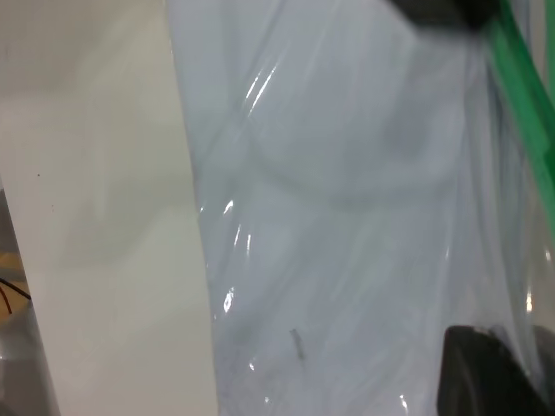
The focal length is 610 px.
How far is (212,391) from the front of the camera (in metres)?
0.305

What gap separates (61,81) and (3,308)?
1.181 m

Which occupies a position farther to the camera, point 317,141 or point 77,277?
point 77,277

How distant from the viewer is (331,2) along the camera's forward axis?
30.9 cm

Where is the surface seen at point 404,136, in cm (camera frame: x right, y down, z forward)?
(5.7, -3.2, 27.8)

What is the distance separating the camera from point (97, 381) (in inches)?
13.48

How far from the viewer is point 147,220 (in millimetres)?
343

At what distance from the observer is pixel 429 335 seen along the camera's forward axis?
0.844ft

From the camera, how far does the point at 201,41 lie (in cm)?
34.8

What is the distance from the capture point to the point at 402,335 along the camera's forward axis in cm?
26.3

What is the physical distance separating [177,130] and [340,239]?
0.119 m

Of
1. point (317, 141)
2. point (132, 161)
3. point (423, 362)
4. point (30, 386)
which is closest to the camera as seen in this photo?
point (423, 362)

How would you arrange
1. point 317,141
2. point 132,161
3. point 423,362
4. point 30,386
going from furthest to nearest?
point 30,386 → point 132,161 → point 317,141 → point 423,362

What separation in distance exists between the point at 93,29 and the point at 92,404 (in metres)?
0.233

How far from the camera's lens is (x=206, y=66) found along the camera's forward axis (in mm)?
344

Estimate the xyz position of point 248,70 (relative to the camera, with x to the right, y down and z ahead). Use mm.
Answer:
(-16, -75, 331)

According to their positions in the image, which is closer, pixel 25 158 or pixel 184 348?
pixel 184 348

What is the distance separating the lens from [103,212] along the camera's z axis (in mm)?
362

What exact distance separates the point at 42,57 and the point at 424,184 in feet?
0.930

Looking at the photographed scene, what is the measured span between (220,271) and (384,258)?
0.287 ft

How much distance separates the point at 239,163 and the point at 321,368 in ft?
0.372

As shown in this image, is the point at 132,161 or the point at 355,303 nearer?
the point at 355,303

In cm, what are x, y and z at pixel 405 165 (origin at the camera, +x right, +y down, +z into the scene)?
(5.7, -1.9, 27.6)
